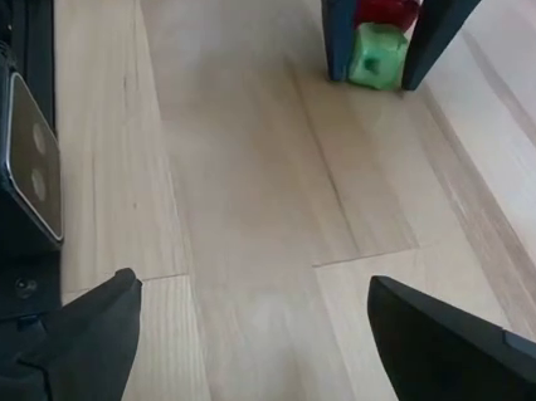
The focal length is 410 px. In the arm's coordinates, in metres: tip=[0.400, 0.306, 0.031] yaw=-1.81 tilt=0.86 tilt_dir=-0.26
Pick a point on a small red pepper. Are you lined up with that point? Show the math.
Small red pepper: pixel (398, 8)
Where the gripper would land if it went straight down: (250, 322)
Offset right in the image ≈ 0.078 m
Offset up in the image ≈ 0.158 m
Image right, in the arm's axes = (cos(yaw), sin(yaw)) = (cos(-1.81), sin(-1.81)) = (-0.237, -0.972)
Image up, in the arm's axes = (-sin(yaw), cos(yaw)) = (0.972, -0.237)
Move = offset right * image right + offset up * image up = 0.078 * (-0.237, -0.972) + 0.158 * (0.972, -0.237) = (0.135, -0.113) m
Goal = tip + move = (0.400, 0.306) + (0.135, -0.113) = (0.535, 0.193) m
Length of the move = sqrt(0.135^2 + (-0.113)^2) = 0.176 m
Lined up (within 0.02 m)? 0.176 >= 0.02, so no
